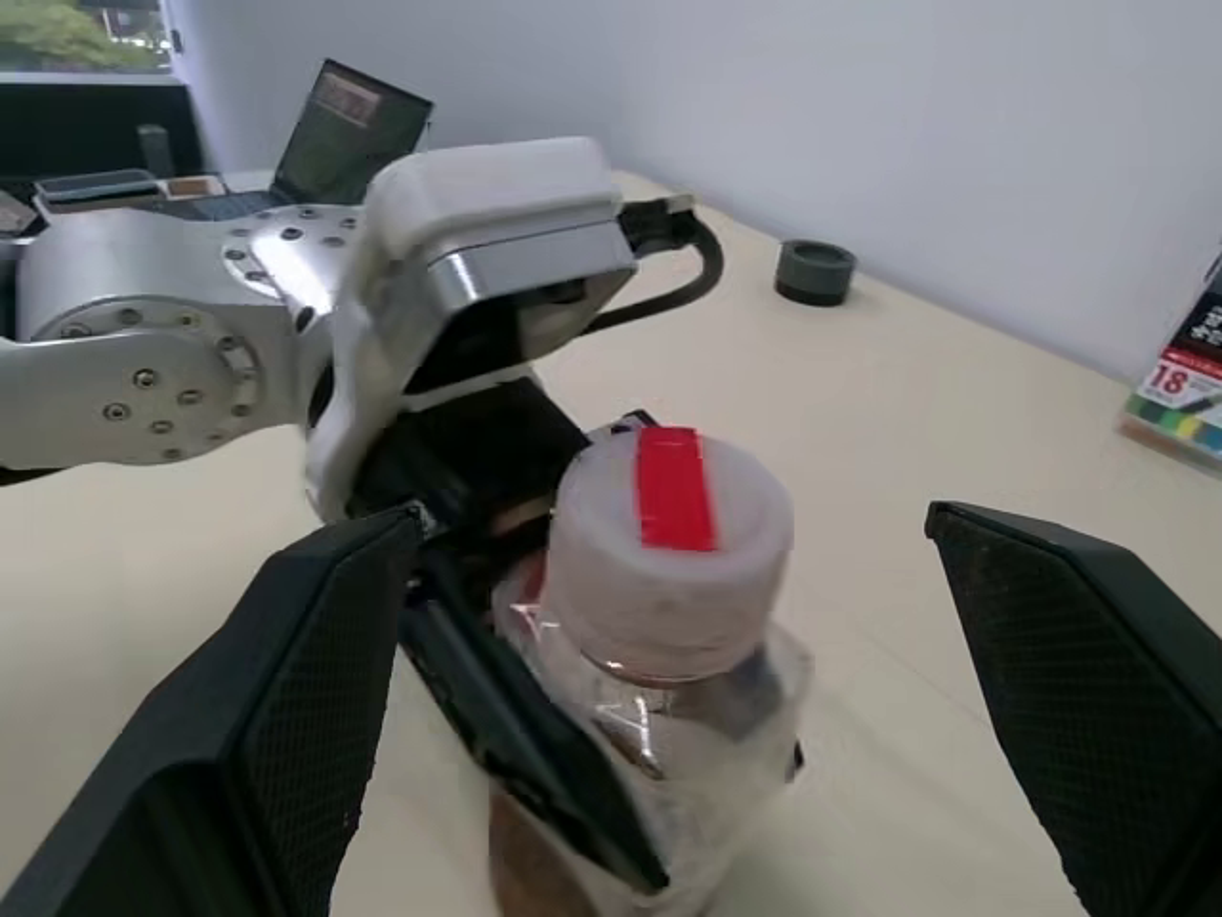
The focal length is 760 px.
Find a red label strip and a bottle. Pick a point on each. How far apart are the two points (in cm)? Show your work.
Red label strip: at (673, 488), depth ≈ 12.5 cm
Bottle: at (642, 625), depth ≈ 11.8 cm
Difference across the image ≈ 2.2 cm
Depth difference = 12.5 − 11.8 = 0.7 cm
Straight-line distance = √(difference across the image² + depth difference²) = √(2.2² + 0.7²) = 2.3 cm
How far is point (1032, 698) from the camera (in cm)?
8.0
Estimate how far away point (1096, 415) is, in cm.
52.8
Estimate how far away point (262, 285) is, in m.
0.199
